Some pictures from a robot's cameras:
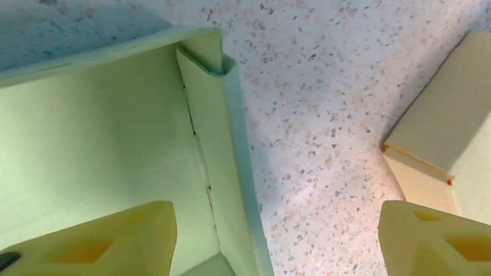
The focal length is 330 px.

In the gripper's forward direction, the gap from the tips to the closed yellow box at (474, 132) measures 0.077 meters.
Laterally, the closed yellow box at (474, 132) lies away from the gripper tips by 0.104 meters right.
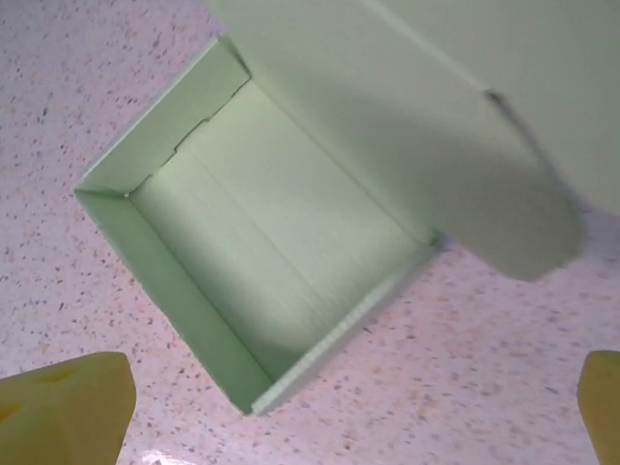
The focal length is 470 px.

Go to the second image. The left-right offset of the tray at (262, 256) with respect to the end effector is 0.046 meters left.
